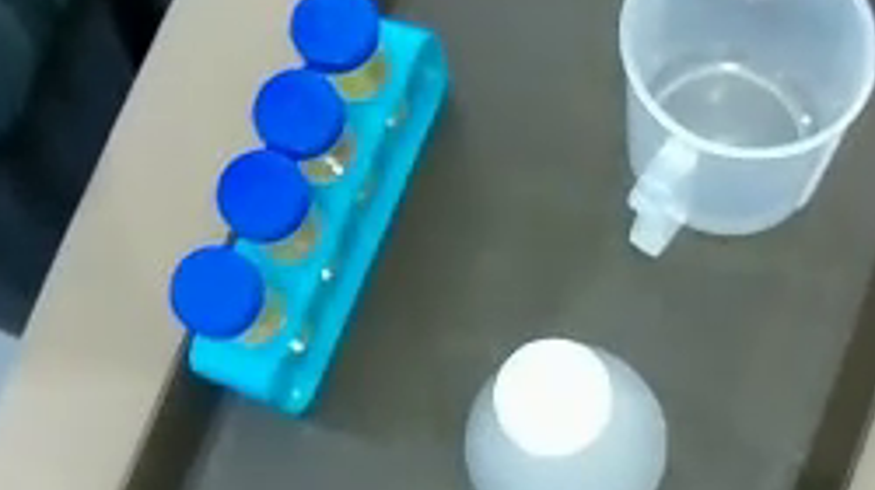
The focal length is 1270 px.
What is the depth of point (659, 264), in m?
0.539
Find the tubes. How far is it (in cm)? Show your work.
Position in the image: (302, 204)
Opposite edges: (247, 239), (297, 167)
Size in the image = √((297 − 247)² + (239 − 167)²) = 88 px
Real size ≈ 3.3 cm
Depth = focal length × real size ÷ size in the image = 1270 × 3.3 ÷ 88 = 47.6 cm
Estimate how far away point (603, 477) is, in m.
0.454
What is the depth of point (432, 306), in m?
0.560
